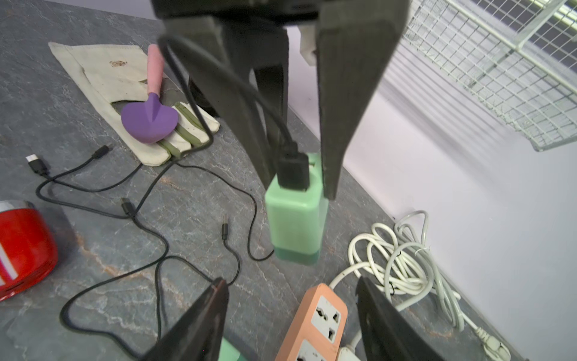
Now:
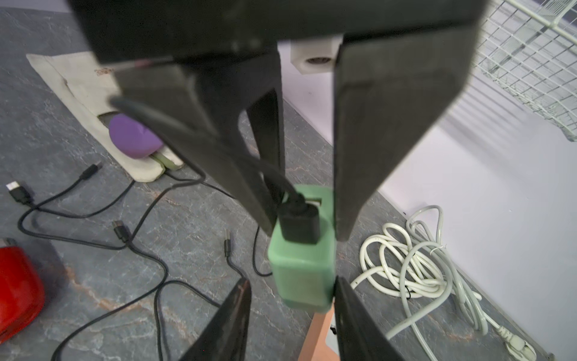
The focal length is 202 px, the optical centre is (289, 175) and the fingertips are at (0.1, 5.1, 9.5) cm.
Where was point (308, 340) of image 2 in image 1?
[295, 321]
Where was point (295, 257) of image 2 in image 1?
[287, 200]
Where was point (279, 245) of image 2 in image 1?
[275, 191]
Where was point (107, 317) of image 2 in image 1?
[111, 282]
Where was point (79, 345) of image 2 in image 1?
[85, 304]
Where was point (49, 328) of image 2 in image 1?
[59, 286]
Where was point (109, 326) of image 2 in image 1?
[113, 290]
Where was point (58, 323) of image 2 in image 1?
[67, 282]
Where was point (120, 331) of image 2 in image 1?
[123, 296]
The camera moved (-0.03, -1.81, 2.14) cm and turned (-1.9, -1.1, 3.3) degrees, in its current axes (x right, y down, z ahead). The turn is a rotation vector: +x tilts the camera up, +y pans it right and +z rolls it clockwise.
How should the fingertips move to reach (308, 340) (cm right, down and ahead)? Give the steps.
Match in image 1: (295, 321)
Lens distortion: small
Corrected for the turn = (295, 321) rotated by (1.9, 1.1, -3.3) degrees = (307, 311)
Shift in y = 311 − 340 = -29 px
Pixels from centre = 311 − 175 = 136 px
Depth = (focal length × move down − pixels from centre × move ahead) / shift = (202 × (-1.81) − 136 × 2.14) / (-29) = (-365.62 − 291.04) / (-29) = -656.66 / (-29) = 22.6 cm
Right of the camera ≈ 2.1 cm
Down from the camera ≈ 17.2 cm
From the fingertips = (right, down, depth) − fingertips = (2.1, 17.2, 22.6) − (0.1, 5.1, 9.5) = (2.0, 12.1, 13.1) cm
Between the fingers? no
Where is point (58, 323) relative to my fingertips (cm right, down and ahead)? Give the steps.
Match in image 1: (67, 282)
Lens distortion: small, but non-square pixels can throw off triangulation
Depth ≈ 16.5 cm
Right of the camera ≈ -18.9 cm
Down from the camera ≈ 11.2 cm
From the fingertips = (right, down, depth) − fingertips = (-18.9, 11.2, 16.5) − (0.1, 5.1, 9.5) = (-19.0, 6.1, 7.0) cm
Between the fingers? no
